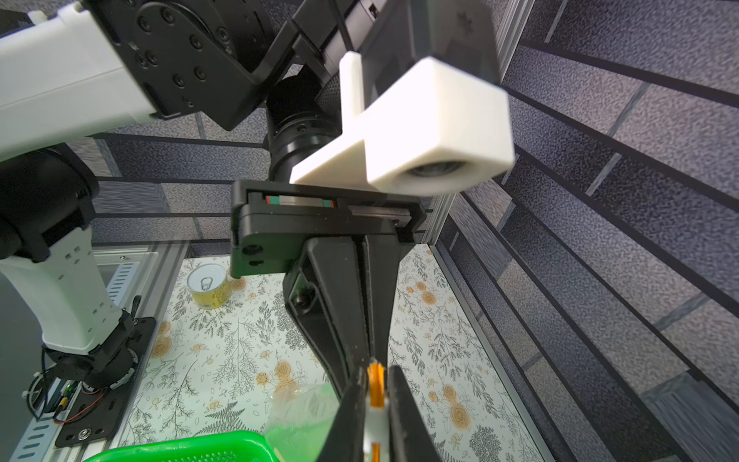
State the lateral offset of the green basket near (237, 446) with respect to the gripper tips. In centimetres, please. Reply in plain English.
Laterally, the green basket near (237, 446) lies away from the gripper tips by 18.9 cm to the left.

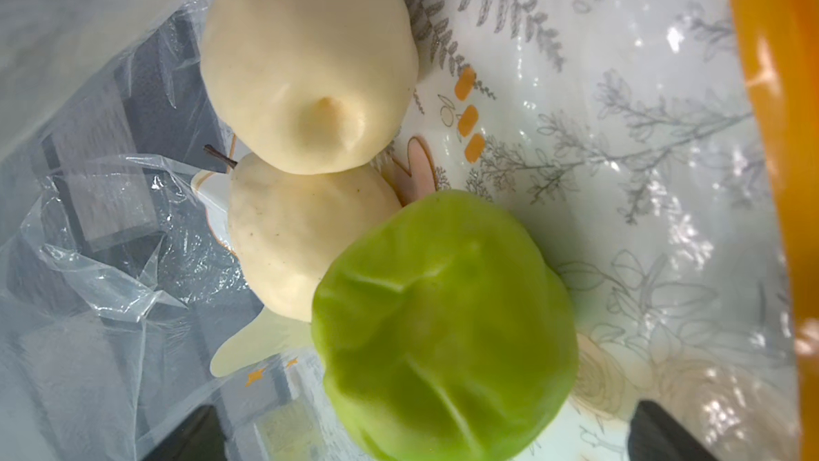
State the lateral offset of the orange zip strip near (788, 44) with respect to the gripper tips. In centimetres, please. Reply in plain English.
Laterally, the orange zip strip near (788, 44) lies away from the gripper tips by 6.0 cm to the right.

